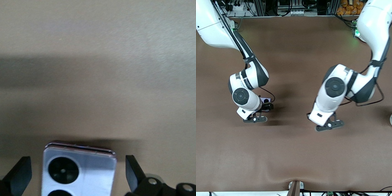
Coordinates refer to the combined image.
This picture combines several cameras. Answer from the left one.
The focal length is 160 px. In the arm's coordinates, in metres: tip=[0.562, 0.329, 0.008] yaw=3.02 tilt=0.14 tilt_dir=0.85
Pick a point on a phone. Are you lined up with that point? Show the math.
Phone: pixel (78, 172)
Where the gripper would land: (78, 158)
Offset right in the image ≈ 0.001 m
Offset up in the image ≈ -0.012 m
Image right, in the arm's axes = (cos(yaw), sin(yaw)) = (cos(3.02), sin(3.02)) = (-0.993, 0.121)
Image up, in the arm's axes = (-sin(yaw), cos(yaw)) = (-0.121, -0.993)
Move = offset right × image right + offset up × image up = 0.001 × (-0.993, 0.121) + (-0.012) × (-0.121, -0.993) = (0.000, 0.012) m
Target = tip + move = (0.562, 0.329) + (0.000, 0.012) = (0.562, 0.341) m
Distance to move = √(0.000² + 0.012²) = 0.012 m
Lined up (within 0.02 m)? 0.012 < 0.02, so yes
